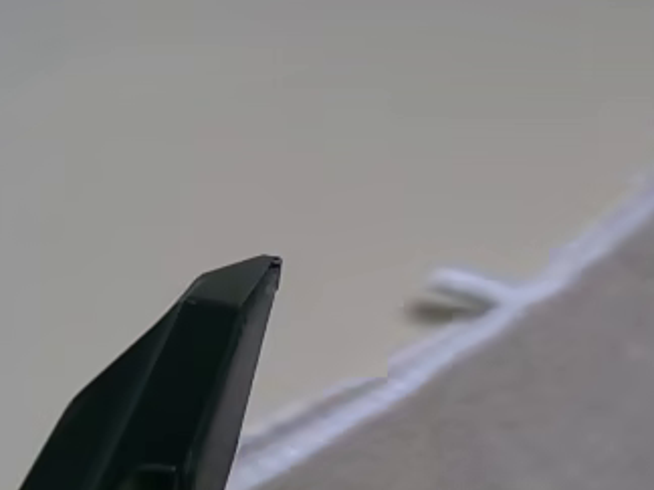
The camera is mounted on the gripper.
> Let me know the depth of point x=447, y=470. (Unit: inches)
Roughly 9.2 in
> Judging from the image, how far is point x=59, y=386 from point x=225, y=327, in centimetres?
Roughly 17.7 cm
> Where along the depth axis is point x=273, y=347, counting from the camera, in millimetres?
Roughly 270 mm
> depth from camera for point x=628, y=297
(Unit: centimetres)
Roughly 28.3 cm
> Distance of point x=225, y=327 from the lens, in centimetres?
Roughly 9.9 cm
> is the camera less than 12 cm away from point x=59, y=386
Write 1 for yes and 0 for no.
0
